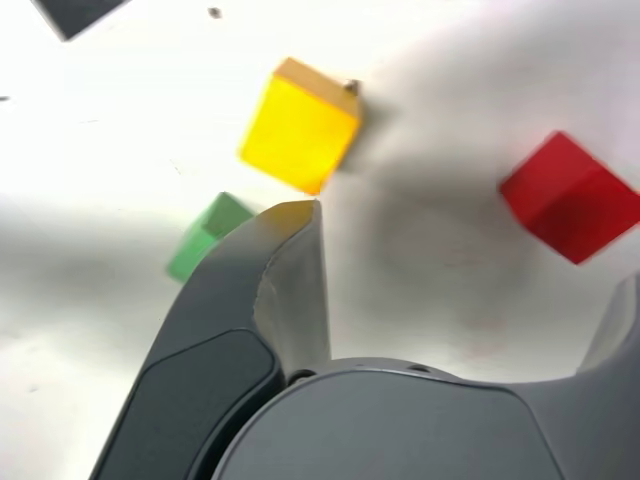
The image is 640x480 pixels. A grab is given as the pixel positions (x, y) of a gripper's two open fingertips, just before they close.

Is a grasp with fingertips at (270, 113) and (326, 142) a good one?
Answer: No

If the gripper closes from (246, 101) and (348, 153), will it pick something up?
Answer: Yes

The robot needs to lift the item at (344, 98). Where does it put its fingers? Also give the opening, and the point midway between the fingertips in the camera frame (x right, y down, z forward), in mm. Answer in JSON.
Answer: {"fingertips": [[243, 87], [360, 148]], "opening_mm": 62, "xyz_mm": [-6, -58, 187]}

